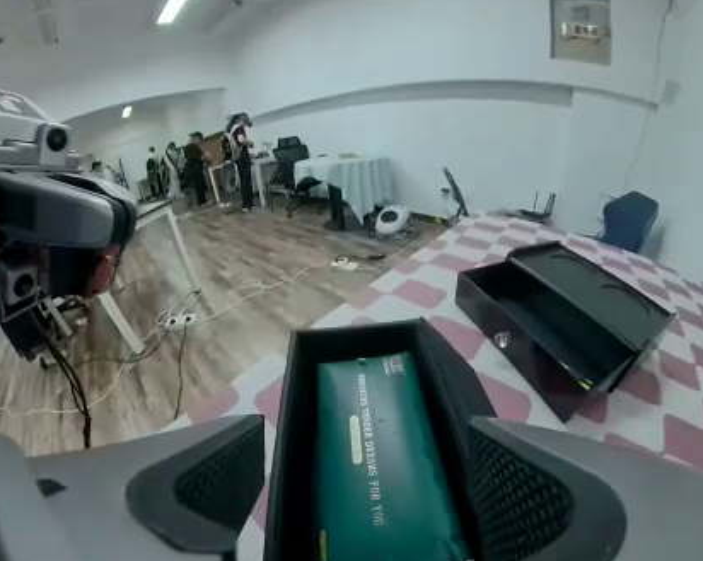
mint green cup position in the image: no mint green cup in view
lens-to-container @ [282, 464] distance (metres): 0.13
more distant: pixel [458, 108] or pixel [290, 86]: pixel [290, 86]
